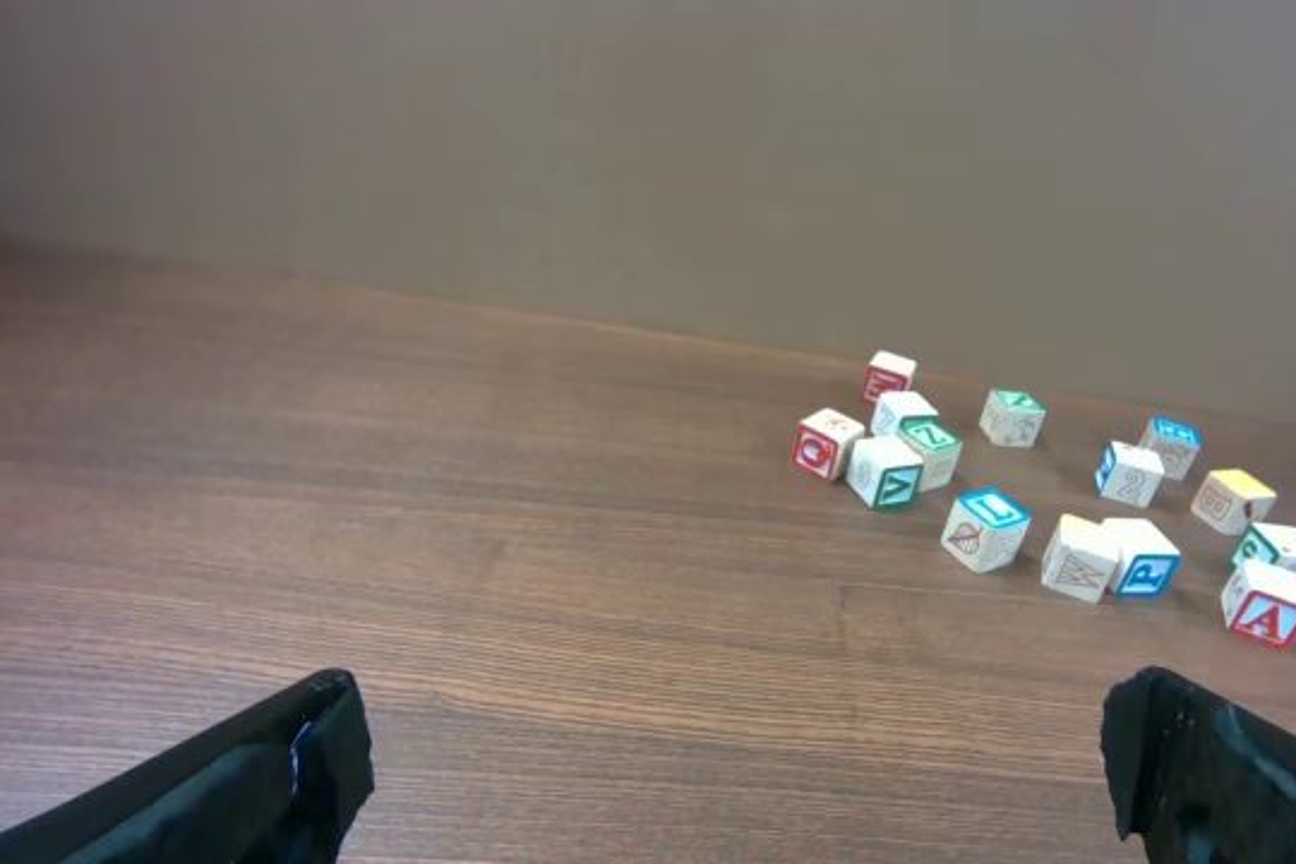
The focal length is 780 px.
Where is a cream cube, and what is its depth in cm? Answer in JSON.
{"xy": [1237, 500], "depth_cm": 47.9}
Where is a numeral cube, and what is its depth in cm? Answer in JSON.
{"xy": [992, 519], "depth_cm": 40.5}
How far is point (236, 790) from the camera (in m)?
0.071
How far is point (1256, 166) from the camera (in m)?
0.564
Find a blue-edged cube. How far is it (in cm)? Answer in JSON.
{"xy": [1150, 555], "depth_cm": 40.3}
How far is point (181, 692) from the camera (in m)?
0.271
